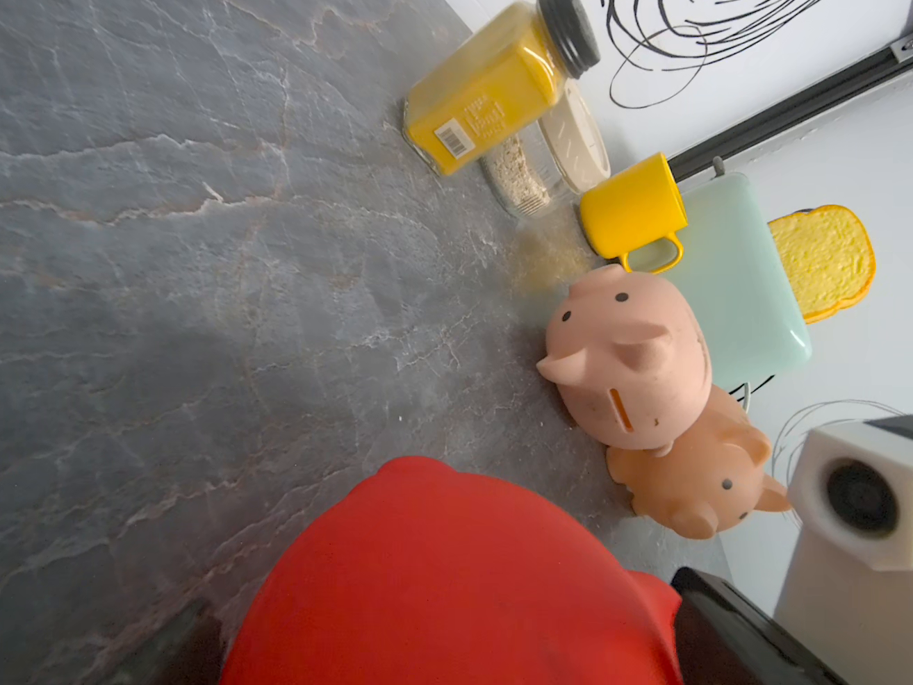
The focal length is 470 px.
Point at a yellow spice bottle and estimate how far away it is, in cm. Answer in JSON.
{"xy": [501, 79], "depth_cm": 24.1}
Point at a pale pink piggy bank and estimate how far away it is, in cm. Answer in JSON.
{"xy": [626, 362], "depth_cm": 27.9}
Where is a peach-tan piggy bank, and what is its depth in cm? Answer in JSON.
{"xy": [700, 487], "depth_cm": 33.0}
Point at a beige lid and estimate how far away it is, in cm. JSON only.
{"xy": [570, 131], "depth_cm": 31.3}
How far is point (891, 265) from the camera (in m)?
0.613
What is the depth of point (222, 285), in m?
0.152
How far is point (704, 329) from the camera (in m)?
0.539
